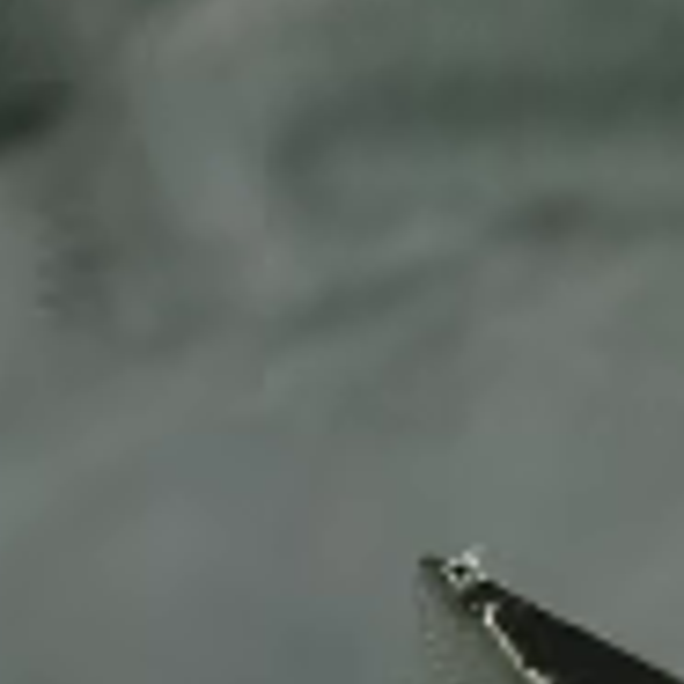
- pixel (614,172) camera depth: 10.5 inches
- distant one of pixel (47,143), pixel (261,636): pixel (261,636)
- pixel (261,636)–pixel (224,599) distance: 0.5 inches
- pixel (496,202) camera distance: 10.3 inches
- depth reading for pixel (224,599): 11.1 inches
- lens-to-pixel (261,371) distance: 10.3 inches
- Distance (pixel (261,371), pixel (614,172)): 2.3 inches
